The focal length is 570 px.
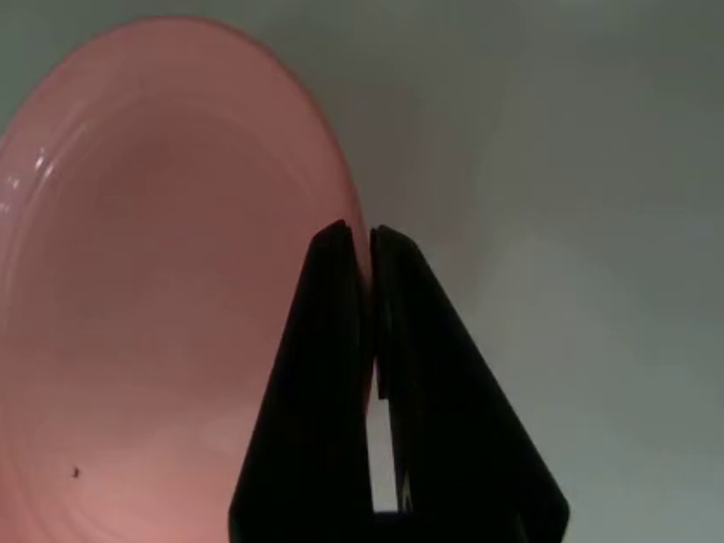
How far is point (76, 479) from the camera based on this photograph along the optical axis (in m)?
0.166

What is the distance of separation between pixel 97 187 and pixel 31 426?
0.076 metres

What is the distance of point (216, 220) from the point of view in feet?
0.511

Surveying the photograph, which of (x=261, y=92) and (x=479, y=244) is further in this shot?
(x=479, y=244)

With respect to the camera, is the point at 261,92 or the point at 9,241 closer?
the point at 261,92

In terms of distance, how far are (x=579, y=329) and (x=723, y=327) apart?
3.8 centimetres

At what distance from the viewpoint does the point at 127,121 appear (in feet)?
0.516

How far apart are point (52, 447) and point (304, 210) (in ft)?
0.357

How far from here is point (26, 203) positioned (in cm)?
17.1

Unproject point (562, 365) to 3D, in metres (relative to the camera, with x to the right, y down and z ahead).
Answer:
(0.059, 0.028, 0.171)

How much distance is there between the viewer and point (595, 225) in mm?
175

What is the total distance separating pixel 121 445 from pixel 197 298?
5.0cm

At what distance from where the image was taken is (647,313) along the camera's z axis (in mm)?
172

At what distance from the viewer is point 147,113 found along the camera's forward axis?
15.4 cm

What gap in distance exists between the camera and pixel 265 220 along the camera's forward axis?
14.9 centimetres

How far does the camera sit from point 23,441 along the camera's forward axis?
0.169 metres

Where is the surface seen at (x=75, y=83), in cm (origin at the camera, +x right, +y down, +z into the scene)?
(-8.3, -5.5, 15.8)

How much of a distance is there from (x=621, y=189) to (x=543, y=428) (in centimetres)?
7.3

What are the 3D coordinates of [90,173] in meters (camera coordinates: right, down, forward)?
(-0.082, -0.030, 0.166)

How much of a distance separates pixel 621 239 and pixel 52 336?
0.177 meters
